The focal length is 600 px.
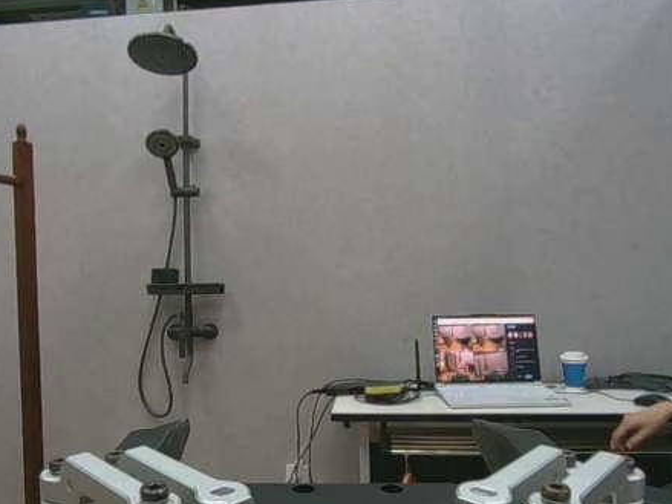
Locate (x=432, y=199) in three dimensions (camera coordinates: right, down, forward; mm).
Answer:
(349, -187, 2220)

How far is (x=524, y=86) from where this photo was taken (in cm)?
222.3

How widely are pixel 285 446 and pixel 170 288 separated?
0.73 meters

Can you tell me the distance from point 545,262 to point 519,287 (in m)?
0.13

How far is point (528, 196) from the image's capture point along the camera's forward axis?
86.63 inches

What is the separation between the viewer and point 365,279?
2.22m

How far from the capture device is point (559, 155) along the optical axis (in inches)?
86.70

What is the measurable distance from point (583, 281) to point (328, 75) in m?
1.19

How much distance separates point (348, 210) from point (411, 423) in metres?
0.82

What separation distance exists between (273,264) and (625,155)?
51.77 inches

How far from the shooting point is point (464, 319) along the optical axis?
2.01m

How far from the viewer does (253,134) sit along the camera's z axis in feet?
7.47

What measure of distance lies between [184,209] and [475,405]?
1248 millimetres

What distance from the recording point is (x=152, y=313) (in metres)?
2.26

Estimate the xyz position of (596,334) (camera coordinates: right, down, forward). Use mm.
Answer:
(924, 296, 2158)

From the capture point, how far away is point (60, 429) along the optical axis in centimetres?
225.2

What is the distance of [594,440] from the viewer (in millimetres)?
1737

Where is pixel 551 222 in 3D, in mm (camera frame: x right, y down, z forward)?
(769, -101, 2190)
